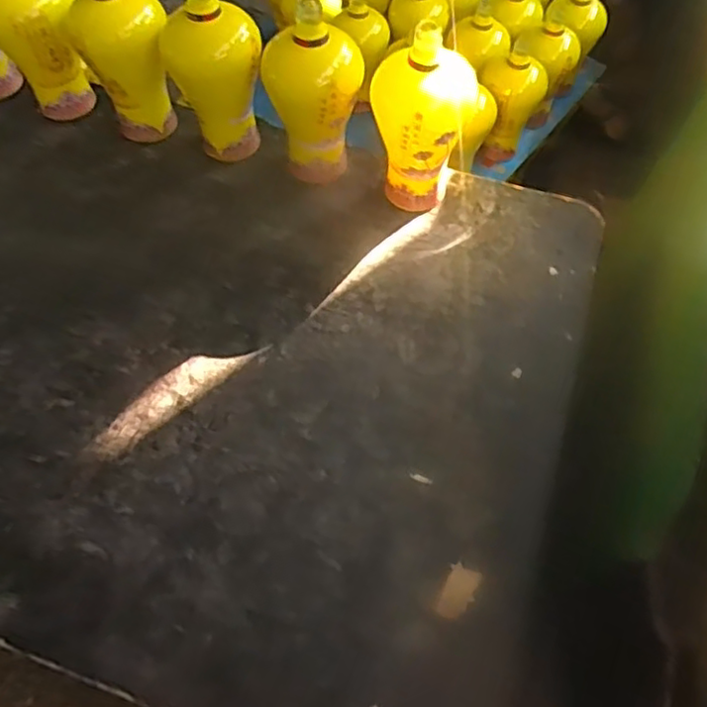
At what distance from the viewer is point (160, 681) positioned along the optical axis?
0.529m

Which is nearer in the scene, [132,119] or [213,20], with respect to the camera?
[213,20]

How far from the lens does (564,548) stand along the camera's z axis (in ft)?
1.825

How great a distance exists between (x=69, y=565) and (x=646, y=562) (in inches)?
18.77

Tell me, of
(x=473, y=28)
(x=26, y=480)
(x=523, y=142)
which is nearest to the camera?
(x=26, y=480)

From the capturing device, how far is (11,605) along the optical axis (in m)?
0.557

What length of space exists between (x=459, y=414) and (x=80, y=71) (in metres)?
0.670

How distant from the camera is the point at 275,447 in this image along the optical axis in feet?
2.052

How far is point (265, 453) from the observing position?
2.043 feet

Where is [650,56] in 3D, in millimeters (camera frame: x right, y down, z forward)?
(756, -755, 1581)

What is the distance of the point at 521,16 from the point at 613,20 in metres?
0.547

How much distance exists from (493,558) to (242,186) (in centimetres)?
54.8

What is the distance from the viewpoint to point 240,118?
0.784 meters

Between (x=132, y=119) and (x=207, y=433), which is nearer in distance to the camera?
(x=207, y=433)

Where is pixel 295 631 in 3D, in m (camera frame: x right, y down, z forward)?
(-0.046, 0.223, 0.540)

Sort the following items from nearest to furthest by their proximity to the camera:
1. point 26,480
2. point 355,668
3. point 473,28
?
point 355,668, point 26,480, point 473,28

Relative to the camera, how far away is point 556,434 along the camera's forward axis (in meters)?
0.620

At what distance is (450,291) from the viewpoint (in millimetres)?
722

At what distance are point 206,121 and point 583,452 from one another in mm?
587

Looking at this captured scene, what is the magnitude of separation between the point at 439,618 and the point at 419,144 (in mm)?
452

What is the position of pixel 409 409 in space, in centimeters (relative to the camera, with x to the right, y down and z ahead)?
(5.6, 5.5, 64.6)

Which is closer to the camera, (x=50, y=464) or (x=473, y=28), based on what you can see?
(x=50, y=464)

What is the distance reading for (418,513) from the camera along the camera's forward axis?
593mm
